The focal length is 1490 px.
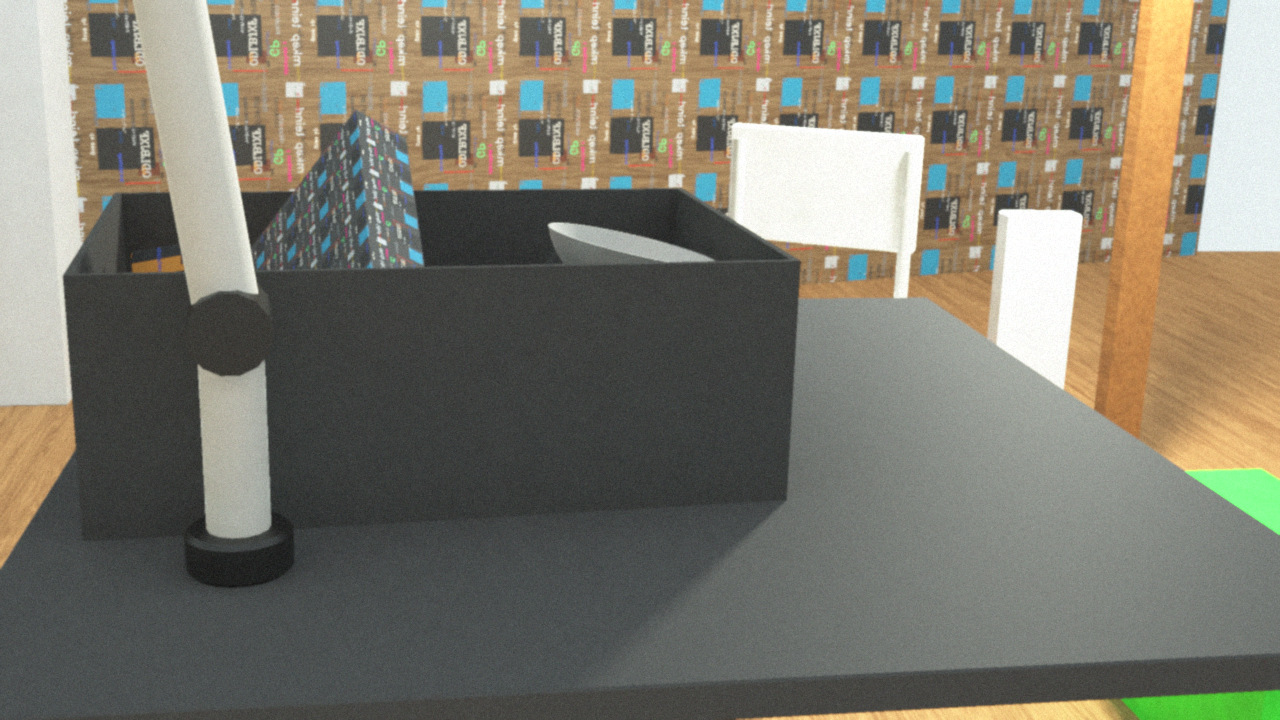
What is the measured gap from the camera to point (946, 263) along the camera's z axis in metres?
5.929

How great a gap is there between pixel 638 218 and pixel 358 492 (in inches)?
21.13

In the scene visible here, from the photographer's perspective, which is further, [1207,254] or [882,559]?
[1207,254]

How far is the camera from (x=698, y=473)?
131.3 centimetres

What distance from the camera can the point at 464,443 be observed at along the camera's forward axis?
1.256 metres

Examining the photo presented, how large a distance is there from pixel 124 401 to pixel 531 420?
0.329 metres

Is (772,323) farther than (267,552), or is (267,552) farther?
(772,323)

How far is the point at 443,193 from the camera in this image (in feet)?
5.216

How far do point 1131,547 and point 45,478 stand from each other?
9.235ft

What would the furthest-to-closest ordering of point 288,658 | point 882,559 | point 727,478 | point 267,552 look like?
point 727,478
point 882,559
point 267,552
point 288,658

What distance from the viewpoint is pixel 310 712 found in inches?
37.87

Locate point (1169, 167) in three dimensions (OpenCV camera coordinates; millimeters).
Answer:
(1199, -436, 3364)

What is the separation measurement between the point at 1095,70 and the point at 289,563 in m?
5.446

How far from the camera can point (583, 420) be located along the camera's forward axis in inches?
50.19

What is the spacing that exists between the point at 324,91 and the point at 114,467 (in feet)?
12.170

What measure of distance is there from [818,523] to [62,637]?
0.614m

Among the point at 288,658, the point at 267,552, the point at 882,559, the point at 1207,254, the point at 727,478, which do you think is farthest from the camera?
the point at 1207,254

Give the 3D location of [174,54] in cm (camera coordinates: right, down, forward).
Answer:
(-32.2, -21.1, 102.7)

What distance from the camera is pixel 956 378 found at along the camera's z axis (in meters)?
1.745

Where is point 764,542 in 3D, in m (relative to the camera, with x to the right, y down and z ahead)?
(0.104, 0.153, 1.243)

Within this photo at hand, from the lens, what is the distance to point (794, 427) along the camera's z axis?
5.075 feet

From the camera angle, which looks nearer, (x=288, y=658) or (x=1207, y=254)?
(x=288, y=658)

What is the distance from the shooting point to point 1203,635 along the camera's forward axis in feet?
3.592
